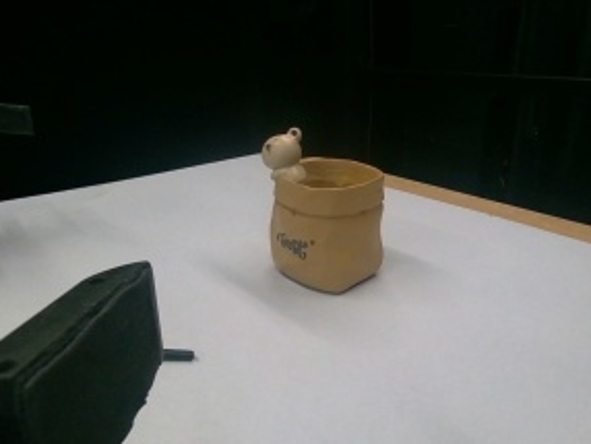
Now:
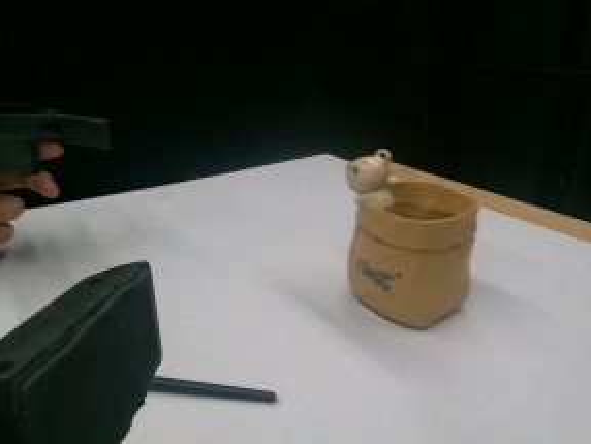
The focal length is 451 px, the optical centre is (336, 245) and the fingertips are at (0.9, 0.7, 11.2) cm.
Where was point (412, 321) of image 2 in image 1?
[329, 286]
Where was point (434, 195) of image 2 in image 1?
[348, 171]
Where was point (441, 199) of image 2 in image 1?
[353, 175]
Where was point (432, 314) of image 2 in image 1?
[348, 280]
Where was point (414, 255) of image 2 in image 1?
[324, 221]
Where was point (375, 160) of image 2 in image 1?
[286, 137]
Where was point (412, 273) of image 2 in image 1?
[323, 239]
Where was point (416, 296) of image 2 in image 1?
[329, 261]
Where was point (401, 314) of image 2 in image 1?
[319, 281]
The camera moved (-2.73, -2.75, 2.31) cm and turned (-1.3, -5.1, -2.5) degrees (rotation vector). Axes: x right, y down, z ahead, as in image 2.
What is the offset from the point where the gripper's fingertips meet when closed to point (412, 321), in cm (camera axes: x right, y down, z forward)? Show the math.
In image 1: (329, 286)
Lens distortion: small
Without the rotation = (329, 286) rotated by (1.3, 5.1, 2.5) degrees = (368, 276)
Disparity in y = 276 - 321 = -45 px
Pixels from centre = 276 - 245 = 31 px
Depth = (focal length * move down - pixels from centre * move ahead) / disparity = (451 * (-2.75) - 31 * 2.31) / (-45) = (-1240.25 - 71.61) / (-45) = -1311.86 / (-45) = 29.2 cm
Right of the camera = (x - centre x) * depth / focal length = (412 - 336) * 29.2 / 451 = 4.9 cm
Down from the camera = (y - centre y) * depth / focal length = (321 - 245) * 29.2 / 451 = 4.9 cm
From the fingertips = (right, down, depth) - fingertips = (4.9, 4.9, 29.2) - (0.9, 0.7, 11.2) = (4.0, 4.2, 18.0) cm
Would the fingertips close on that exact spot? no
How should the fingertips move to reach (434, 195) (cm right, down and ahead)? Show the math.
In image 1: (348, 171)
Lens distortion: small
Without the rotation = (348, 171) rotated by (1.3, 5.1, 2.5) degrees = (392, 161)
Disparity in x = 392 - 434 = -42 px
Pixels from centre = 392 - 336 = 56 px
Depth = (focal length * move right - pixels from centre * move ahead) / disparity = (451 * (-2.73) - 56 * 2.31) / (-42) = (-1231.23 - 129.36) / (-42) = -1360.59 / (-42) = 32.4 cm
Right of the camera = (x - centre x) * depth / focal length = (434 - 336) * 32.4 / 451 = 7.0 cm
Down from the camera = (y - centre y) * depth / focal length = (195 - 245) * 32.4 / 451 = -3.6 cm
From the fingertips = (right, down, depth) - fingertips = (7.0, -3.6, 32.4) - (0.9, 0.7, 11.2) = (6.1, -4.3, 21.2) cm
Would the fingertips close on that exact spot? no
